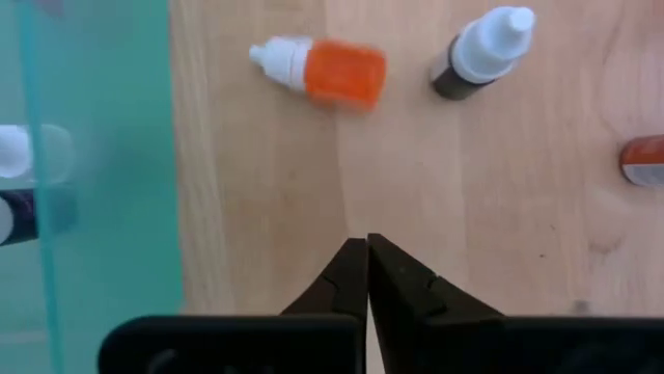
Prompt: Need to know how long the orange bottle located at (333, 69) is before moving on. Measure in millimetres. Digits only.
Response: 52

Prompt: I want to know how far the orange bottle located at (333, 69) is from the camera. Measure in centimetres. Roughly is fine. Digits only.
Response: 12

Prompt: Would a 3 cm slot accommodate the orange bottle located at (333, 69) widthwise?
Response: Yep

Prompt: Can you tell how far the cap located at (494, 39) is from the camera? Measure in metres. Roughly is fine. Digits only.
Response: 0.09

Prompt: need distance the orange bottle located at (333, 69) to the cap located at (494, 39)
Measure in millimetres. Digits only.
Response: 51

